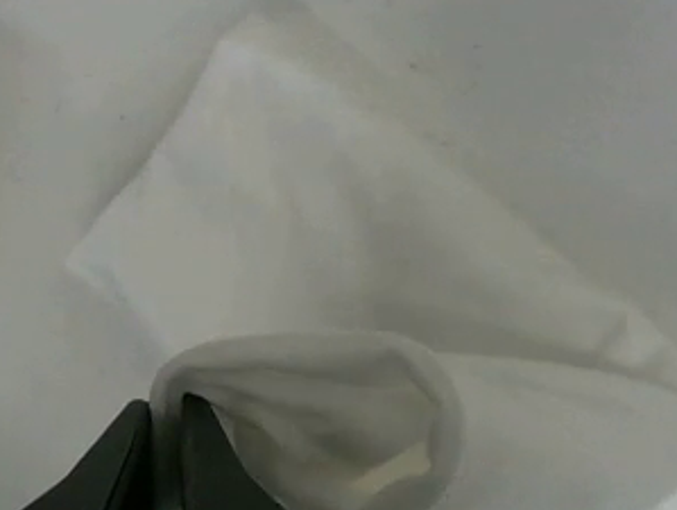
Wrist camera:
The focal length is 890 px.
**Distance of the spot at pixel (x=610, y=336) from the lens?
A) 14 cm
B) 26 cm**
B) 26 cm

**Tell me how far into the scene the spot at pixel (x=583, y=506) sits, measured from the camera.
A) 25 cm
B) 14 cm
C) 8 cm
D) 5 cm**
A) 25 cm

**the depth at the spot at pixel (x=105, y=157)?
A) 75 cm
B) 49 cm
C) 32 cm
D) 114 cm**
C) 32 cm

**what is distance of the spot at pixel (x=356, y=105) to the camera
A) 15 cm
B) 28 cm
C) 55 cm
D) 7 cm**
B) 28 cm

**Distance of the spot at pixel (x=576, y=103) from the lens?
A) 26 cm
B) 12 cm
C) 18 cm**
A) 26 cm

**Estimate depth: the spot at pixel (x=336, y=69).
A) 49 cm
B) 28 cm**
B) 28 cm

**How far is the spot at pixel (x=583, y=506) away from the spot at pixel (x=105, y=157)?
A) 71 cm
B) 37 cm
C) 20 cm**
C) 20 cm

